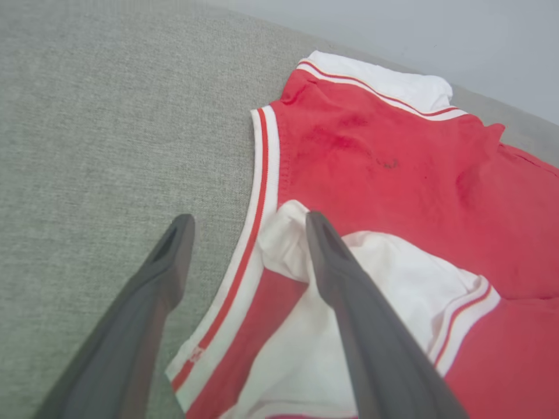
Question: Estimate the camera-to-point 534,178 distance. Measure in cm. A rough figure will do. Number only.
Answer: 28

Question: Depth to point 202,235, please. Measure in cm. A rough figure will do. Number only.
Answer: 14

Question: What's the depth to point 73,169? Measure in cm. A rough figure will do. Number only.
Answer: 13

